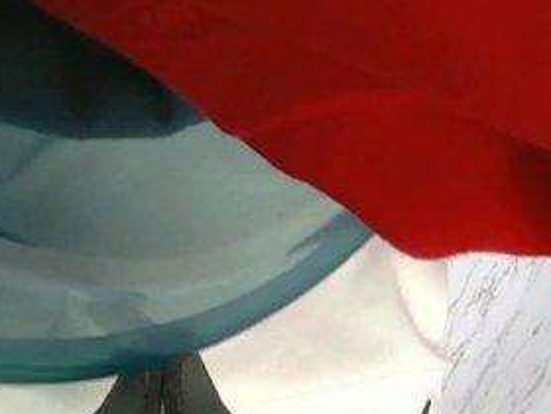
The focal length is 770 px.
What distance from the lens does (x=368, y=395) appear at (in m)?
0.265

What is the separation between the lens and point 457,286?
38.5cm

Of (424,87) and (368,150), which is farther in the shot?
(368,150)

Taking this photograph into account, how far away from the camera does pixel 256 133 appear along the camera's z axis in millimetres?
96

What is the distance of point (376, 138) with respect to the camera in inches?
4.03

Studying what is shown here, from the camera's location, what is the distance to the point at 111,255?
0.552 ft

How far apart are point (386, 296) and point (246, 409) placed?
5.6 centimetres

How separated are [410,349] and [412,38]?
19.6cm

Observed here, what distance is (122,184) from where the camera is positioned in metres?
0.169

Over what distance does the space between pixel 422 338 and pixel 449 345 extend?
0.509 ft

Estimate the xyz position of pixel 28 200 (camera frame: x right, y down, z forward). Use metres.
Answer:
(-0.052, -0.002, 0.158)

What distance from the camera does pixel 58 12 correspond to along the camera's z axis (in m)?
0.093

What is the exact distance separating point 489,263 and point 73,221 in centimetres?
28.5

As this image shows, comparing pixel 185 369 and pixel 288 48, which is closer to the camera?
pixel 288 48

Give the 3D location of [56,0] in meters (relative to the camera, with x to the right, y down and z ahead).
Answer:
(-0.026, -0.025, 0.091)

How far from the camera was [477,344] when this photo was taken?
0.437 meters

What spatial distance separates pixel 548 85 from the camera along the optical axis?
76mm

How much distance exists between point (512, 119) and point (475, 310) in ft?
1.149

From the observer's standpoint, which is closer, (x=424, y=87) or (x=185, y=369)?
(x=424, y=87)

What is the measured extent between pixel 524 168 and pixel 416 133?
1.8 centimetres

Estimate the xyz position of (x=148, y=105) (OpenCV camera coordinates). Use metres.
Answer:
(-0.019, -0.015, 0.112)
